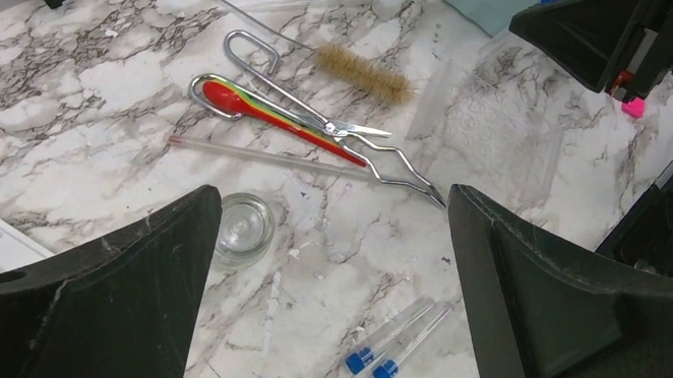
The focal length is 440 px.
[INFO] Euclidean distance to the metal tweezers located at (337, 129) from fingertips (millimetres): 221
